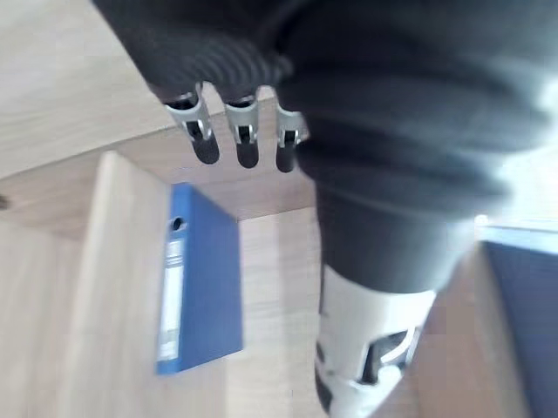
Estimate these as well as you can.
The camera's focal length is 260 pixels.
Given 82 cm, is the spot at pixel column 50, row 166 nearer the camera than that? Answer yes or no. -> Yes
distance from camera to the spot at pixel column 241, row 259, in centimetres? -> Close to 60.9 cm.
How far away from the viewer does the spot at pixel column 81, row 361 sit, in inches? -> It's roughly 10.6 in from the lens.
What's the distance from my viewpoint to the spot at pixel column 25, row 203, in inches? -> 17.6 in or so.
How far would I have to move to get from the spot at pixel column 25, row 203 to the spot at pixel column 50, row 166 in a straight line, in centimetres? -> 16.4 cm
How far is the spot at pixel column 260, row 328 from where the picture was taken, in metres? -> The depth is 0.549 m.
